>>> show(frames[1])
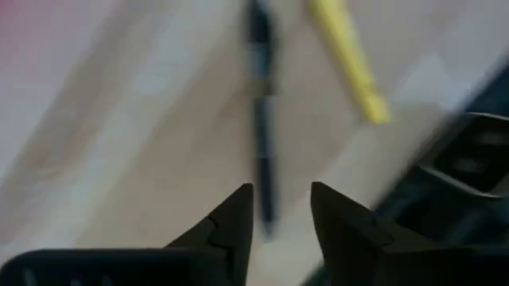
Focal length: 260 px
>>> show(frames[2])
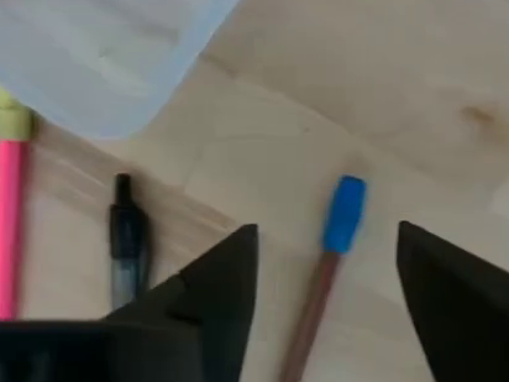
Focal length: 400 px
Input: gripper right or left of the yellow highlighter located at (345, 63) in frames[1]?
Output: Left.
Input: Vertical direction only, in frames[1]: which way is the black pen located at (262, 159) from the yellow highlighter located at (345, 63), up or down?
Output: Down.
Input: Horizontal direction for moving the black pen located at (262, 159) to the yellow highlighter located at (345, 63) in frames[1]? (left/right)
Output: Right.
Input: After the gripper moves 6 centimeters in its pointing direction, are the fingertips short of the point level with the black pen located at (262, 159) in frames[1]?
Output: No.
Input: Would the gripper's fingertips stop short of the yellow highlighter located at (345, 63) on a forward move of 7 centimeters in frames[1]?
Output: No.
